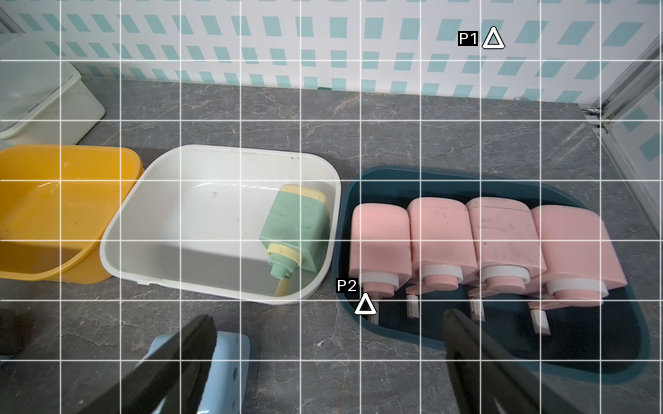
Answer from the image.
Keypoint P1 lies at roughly 37.5 cm from the camera.
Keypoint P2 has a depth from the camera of 25.0 cm.
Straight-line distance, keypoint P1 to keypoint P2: 43.7 cm.
